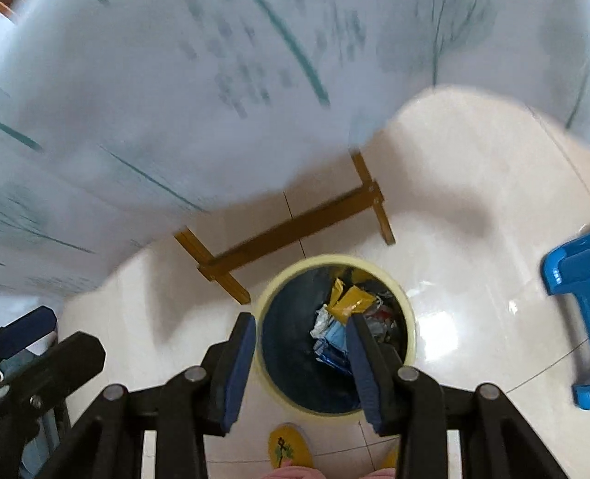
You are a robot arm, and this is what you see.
Looking through the camera, point (172, 203) is about 0.180 m away.
Looking through the camera, point (318, 464) is about 0.498 m away.
The front-to-back separation from point (455, 209) back to point (288, 195) is 0.184 m.
